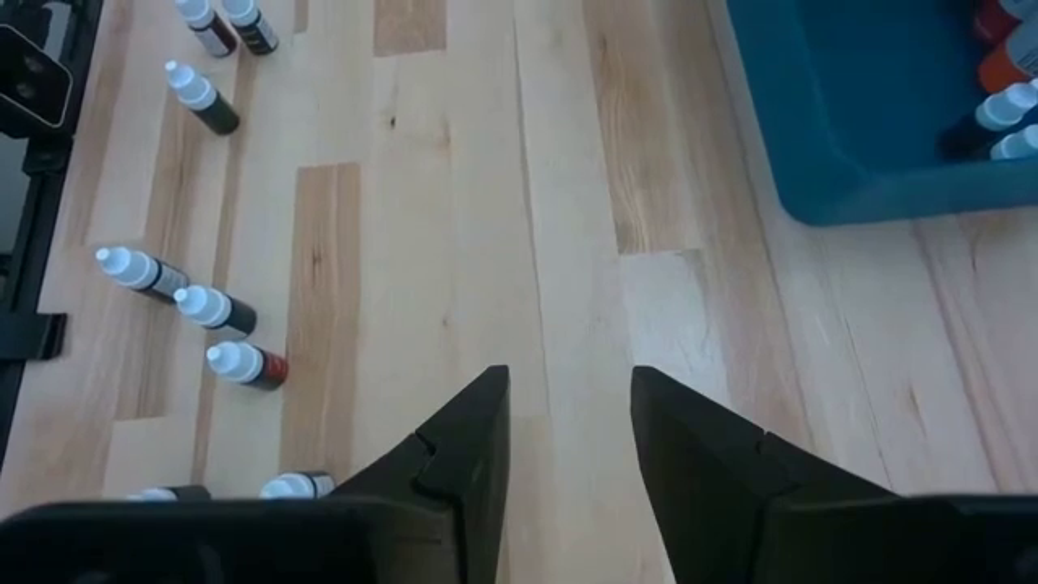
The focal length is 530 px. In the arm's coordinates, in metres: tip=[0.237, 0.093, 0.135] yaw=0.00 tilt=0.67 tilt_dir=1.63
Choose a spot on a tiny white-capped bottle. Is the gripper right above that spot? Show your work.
Tiny white-capped bottle: at (297, 485)
Going straight down, the gripper lands at: (558, 429)
Error right in the image ~ -0.110 m
Error up in the image ~ -0.025 m
Image right, in the arm's axes = (cos(yaw), sin(yaw)) = (cos(0.00), sin(0.00)) = (1.000, 0.000)
Image up, in the arm's axes = (-sin(yaw), cos(yaw)) = (0.000, 1.000)
Move = error right * image right + error up * image up = -0.110 * (1.000, 0.000) + (-0.025) * (0.000, 1.000) = (-0.110, -0.025) m
Goal = tip + move = (0.237, 0.093) + (-0.110, -0.025) = (0.127, 0.068) m
Length of the move = sqrt((-0.110)**2 + (-0.025)**2) = 0.113 m
Lined up (within 0.02 m)? 0.113 >= 0.02, so no
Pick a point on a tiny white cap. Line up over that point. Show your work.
Tiny white cap: at (203, 302)
Going straight down, the gripper lands at: (558, 429)
Error right in the image ~ -0.161 m
Error up in the image ~ 0.053 m
Image right, in the arm's axes = (cos(yaw), sin(yaw)) = (cos(0.00), sin(0.00)) = (1.000, 0.000)
Image up, in the arm's axes = (-sin(yaw), cos(yaw)) = (0.000, 1.000)
Move = error right * image right + error up * image up = -0.161 * (1.000, 0.000) + 0.053 * (0.000, 1.000) = (-0.161, 0.053) m
Goal = tip + move = (0.237, 0.093) + (-0.161, 0.053) = (0.076, 0.146) m
Length of the move = sqrt((-0.161)**2 + 0.053**2) = 0.169 m
Lined up already (within 0.02 m)? 0.169 >= 0.02, so no
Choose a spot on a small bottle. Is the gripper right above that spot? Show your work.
Small bottle: at (200, 96)
Going straight down, the gripper lands at: (558, 429)
Error right in the image ~ -0.193 m
Error up in the image ~ 0.176 m
Image right, in the arm's axes = (cos(yaw), sin(yaw)) = (cos(0.00), sin(0.00)) = (1.000, 0.000)
Image up, in the arm's axes = (-sin(yaw), cos(yaw)) = (0.000, 1.000)
Move = error right * image right + error up * image up = -0.193 * (1.000, 0.000) + 0.176 * (0.000, 1.000) = (-0.193, 0.176) m
Goal = tip + move = (0.237, 0.093) + (-0.193, 0.176) = (0.044, 0.269) m
Length of the move = sqrt((-0.193)**2 + 0.176**2) = 0.261 m
Lined up (within 0.02 m)? 0.261 >= 0.02, so no
